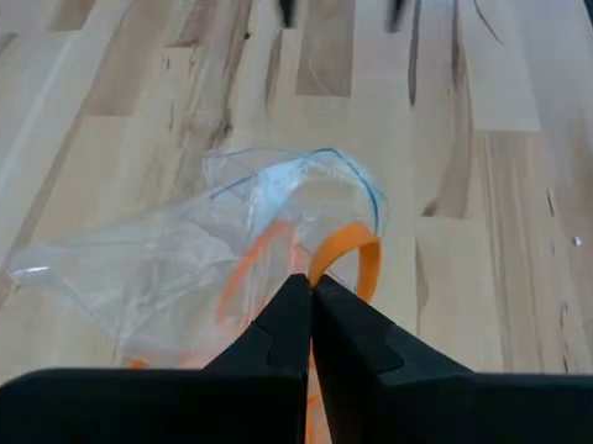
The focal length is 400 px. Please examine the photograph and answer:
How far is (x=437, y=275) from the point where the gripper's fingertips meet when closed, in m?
0.161

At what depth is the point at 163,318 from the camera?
9.43 inches

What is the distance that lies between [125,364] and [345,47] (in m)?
0.295

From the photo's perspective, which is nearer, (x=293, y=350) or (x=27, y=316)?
(x=293, y=350)

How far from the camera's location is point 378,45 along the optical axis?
34.2 cm

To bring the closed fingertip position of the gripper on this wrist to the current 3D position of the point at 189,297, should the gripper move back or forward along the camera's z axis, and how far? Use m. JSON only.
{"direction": "forward", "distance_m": 0.136}

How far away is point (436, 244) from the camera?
25.6 centimetres

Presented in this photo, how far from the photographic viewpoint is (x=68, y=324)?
23.9 centimetres

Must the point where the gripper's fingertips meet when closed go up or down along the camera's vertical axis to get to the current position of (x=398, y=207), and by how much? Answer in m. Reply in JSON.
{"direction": "up", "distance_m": 0.029}

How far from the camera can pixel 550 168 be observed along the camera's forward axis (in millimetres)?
279

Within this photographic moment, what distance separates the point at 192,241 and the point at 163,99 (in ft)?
0.450

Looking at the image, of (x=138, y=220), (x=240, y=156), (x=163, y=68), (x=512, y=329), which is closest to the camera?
(x=512, y=329)

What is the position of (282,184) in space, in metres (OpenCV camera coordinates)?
(-0.011, -0.026, 0.281)

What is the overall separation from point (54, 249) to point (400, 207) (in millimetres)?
238

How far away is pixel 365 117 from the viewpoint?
0.306 metres

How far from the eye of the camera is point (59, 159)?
0.301 metres

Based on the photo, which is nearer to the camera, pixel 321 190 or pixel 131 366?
pixel 131 366

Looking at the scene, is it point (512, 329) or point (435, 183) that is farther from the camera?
point (435, 183)

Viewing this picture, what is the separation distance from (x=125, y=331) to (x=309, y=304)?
0.192m

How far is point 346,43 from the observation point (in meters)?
0.344

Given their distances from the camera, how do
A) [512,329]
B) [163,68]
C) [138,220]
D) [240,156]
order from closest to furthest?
[512,329]
[138,220]
[240,156]
[163,68]

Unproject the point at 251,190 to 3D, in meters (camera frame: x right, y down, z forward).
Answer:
(-0.032, -0.022, 0.280)

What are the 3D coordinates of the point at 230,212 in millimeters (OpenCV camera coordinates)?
(-46, -6, 273)

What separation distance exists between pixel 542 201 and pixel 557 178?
0.022 metres

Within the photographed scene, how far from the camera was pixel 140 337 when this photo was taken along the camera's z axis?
235 mm

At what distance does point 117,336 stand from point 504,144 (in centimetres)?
28.6

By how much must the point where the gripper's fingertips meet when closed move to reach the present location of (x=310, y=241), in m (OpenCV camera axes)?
(0.008, -0.008, 0.149)
